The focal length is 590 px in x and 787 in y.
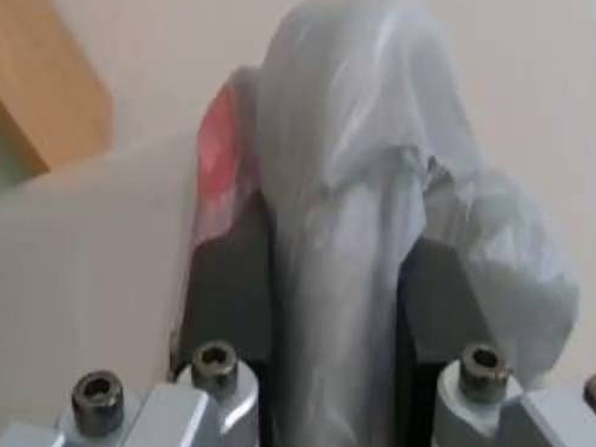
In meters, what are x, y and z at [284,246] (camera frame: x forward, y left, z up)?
(0.111, 0.002, -0.003)

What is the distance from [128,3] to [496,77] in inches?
18.46

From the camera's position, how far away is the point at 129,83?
0.744 m

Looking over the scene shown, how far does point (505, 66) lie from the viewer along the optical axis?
757mm

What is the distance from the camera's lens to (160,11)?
0.733m

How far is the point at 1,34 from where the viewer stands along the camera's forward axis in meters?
0.486

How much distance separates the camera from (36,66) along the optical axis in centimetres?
53.7

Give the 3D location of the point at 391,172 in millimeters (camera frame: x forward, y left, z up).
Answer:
(111, -18, 7)

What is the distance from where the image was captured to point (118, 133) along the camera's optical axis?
75.3cm

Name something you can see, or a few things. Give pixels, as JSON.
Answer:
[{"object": "garbage bag", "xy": [360, 103]}]

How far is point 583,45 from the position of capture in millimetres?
717

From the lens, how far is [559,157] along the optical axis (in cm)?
74.0
